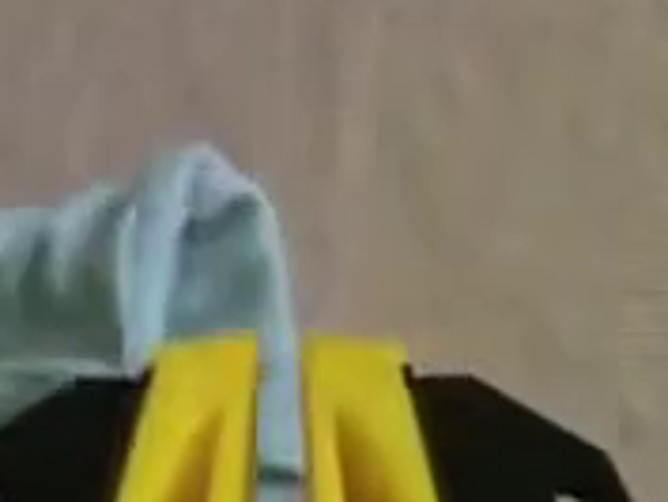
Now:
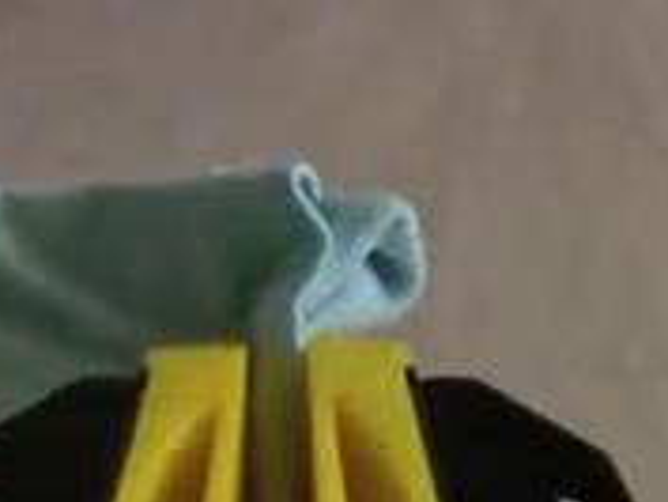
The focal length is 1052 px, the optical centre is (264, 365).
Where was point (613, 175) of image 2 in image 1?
out of view
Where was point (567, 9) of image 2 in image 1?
out of view
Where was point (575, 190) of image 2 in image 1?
out of view
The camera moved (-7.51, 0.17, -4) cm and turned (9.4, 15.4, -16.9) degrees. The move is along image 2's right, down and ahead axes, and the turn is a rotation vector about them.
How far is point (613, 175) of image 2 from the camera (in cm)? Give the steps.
In image 1: out of view, so can't triangulate
Depth ≈ 28.3 cm
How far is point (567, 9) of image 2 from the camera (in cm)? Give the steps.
In image 1: out of view, so can't triangulate
Depth ≈ 30.9 cm
